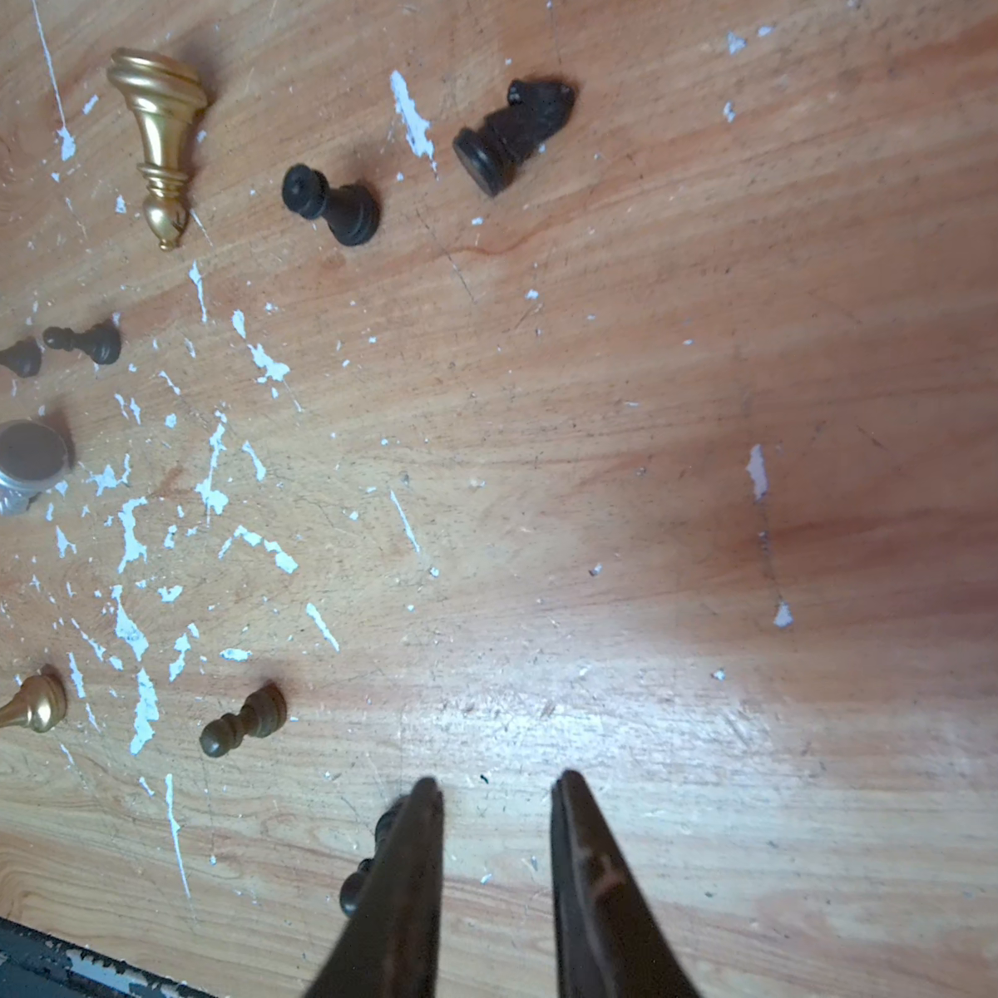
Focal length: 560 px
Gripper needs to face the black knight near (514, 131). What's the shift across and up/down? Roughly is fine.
right by 0 in and up by 4 in
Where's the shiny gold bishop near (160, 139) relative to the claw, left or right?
left
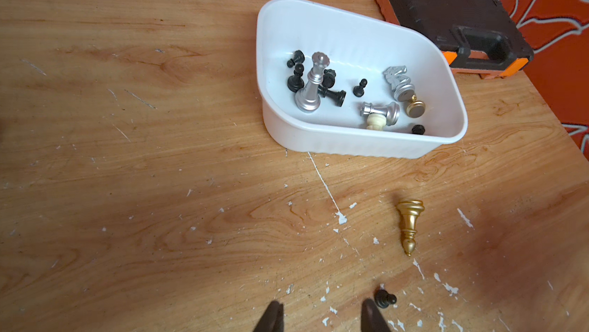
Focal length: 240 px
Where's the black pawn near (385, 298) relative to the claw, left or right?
right
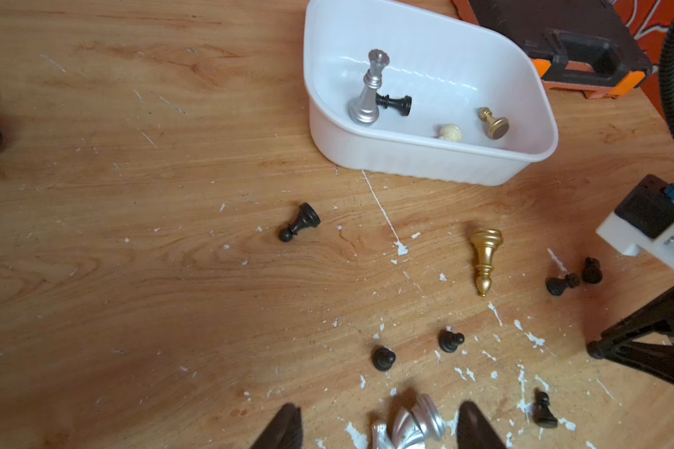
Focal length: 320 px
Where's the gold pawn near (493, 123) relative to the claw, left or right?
right
